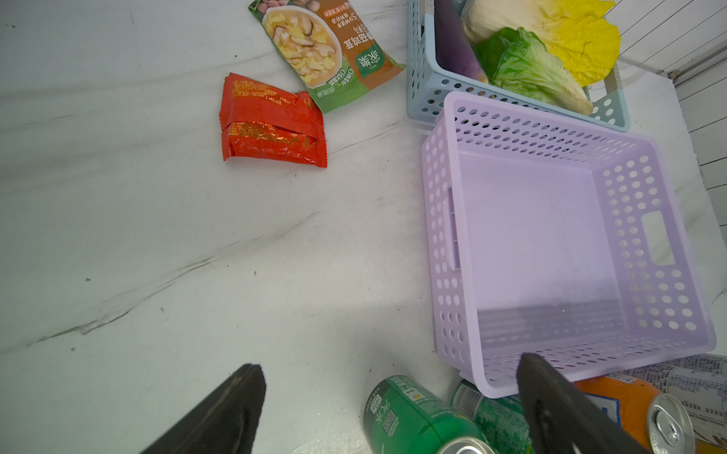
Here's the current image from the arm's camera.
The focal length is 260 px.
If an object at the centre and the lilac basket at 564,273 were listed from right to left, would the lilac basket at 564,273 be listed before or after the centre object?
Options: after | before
before

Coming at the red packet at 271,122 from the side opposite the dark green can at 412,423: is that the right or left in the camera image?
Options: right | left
left

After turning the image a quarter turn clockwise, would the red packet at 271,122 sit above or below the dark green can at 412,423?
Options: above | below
above

